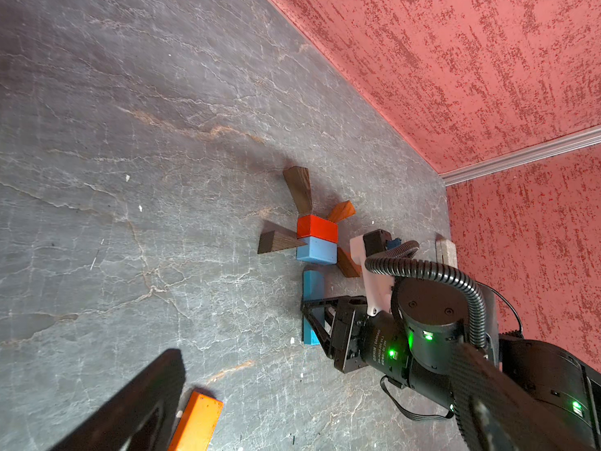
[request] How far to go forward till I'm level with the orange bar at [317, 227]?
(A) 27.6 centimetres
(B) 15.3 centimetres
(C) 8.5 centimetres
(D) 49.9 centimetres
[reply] A
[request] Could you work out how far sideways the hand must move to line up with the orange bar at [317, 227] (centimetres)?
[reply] Left 0.2 centimetres.
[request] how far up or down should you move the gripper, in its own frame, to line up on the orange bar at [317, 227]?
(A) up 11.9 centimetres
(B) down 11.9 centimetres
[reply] B
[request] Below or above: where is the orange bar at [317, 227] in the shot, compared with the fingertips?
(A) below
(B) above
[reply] B
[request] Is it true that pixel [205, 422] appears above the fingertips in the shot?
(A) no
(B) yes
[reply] A
